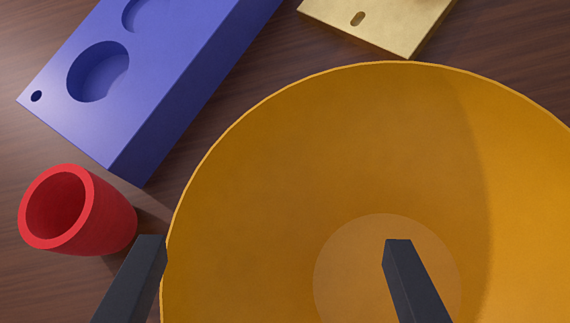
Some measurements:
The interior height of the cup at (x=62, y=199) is 1.8 inches.
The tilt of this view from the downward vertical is 27 degrees.
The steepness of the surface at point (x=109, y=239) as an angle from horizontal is 83 degrees.
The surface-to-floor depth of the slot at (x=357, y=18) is 0.2 inches.
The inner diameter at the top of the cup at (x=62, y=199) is 1.4 inches.
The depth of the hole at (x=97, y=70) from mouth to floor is 0.6 inches.
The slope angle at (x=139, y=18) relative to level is 0 degrees.
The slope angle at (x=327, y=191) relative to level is 46 degrees.
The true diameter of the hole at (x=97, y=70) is 1.8 inches.
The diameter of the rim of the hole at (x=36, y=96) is 0.4 inches.
